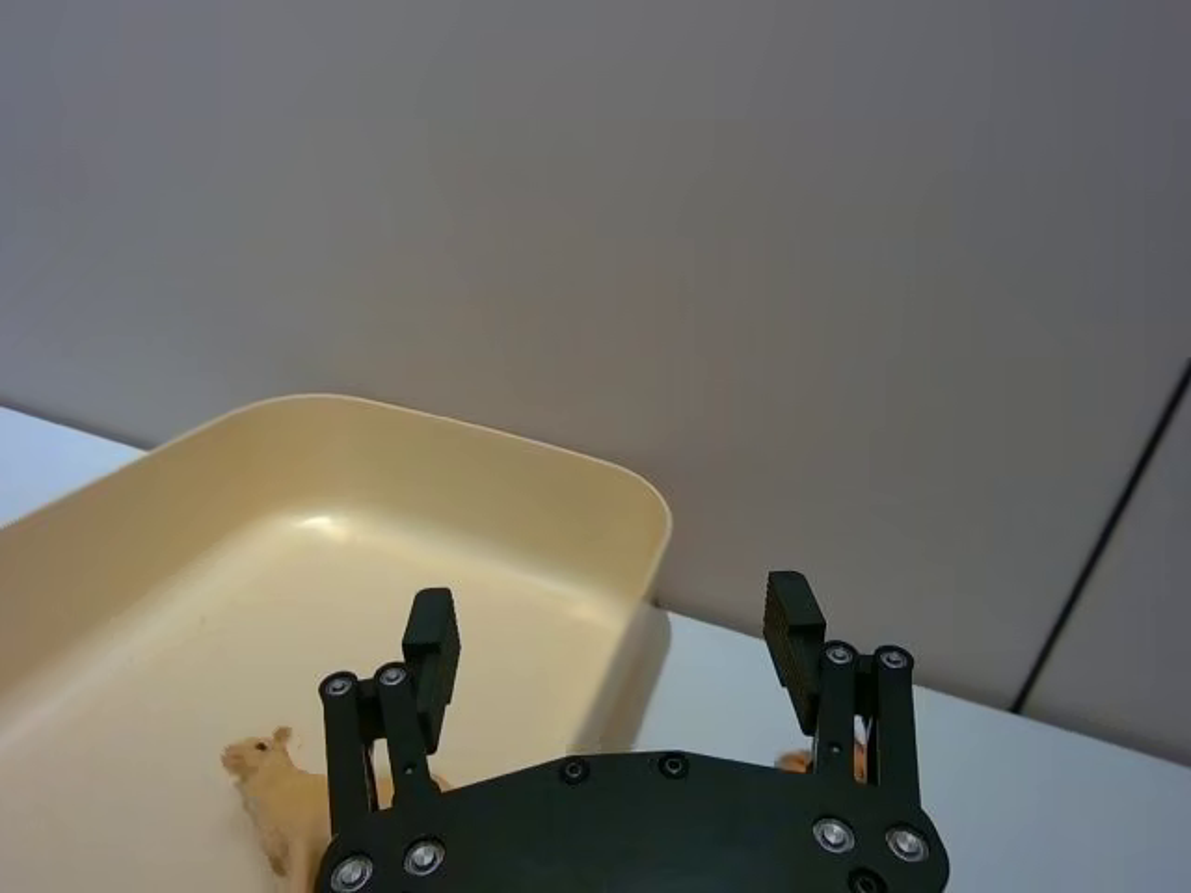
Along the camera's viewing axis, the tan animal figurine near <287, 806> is two hundred sixty-two millimetres out.
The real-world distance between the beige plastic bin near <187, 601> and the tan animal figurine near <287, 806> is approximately one hundred fifty-six millimetres.
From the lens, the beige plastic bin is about three hundred seventy-three millimetres away.
